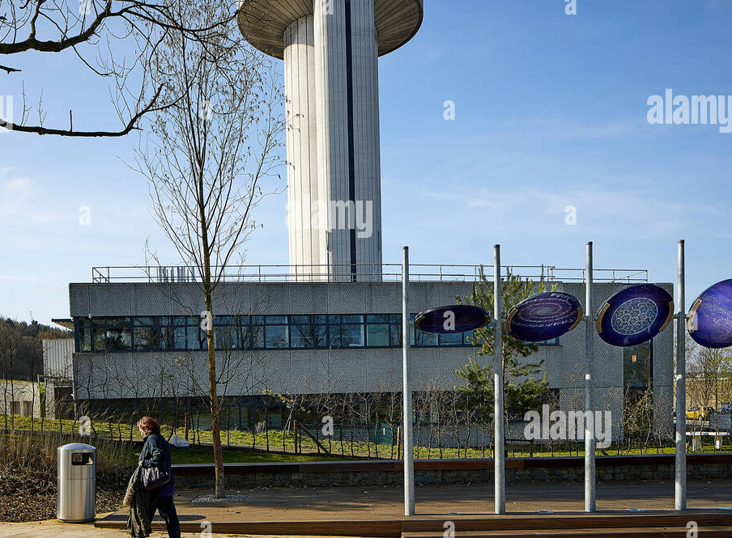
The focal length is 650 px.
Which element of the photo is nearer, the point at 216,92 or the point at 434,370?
the point at 216,92

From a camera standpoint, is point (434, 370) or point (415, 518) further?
point (434, 370)

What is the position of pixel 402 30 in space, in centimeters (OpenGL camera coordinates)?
(238, 1564, -4236)

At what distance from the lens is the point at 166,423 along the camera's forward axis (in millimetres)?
24353

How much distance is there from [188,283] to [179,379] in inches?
154

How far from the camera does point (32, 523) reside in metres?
10.4

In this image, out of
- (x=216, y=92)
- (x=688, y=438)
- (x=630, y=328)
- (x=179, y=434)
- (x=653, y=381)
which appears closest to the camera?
(x=630, y=328)

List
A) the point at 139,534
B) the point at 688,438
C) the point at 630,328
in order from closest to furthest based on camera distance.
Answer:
1. the point at 139,534
2. the point at 630,328
3. the point at 688,438

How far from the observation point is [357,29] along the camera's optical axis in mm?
35762

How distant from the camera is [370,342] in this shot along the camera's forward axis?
92.6 ft

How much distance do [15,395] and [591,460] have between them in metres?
27.6

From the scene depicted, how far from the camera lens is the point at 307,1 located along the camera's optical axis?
3717 cm

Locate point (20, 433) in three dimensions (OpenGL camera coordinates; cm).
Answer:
(-771, -367, -1415)

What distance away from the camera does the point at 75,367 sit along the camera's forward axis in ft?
81.0

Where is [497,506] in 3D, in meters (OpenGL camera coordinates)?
(2.03, -3.69, -10.34)

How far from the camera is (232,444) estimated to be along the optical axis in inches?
789

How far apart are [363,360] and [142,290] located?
31.7 ft

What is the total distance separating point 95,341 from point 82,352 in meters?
0.62

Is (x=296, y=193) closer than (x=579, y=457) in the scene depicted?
No

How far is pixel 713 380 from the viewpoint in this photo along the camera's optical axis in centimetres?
3351

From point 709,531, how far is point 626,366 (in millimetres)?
22366

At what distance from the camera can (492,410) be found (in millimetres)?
22181

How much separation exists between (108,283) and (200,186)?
562 inches
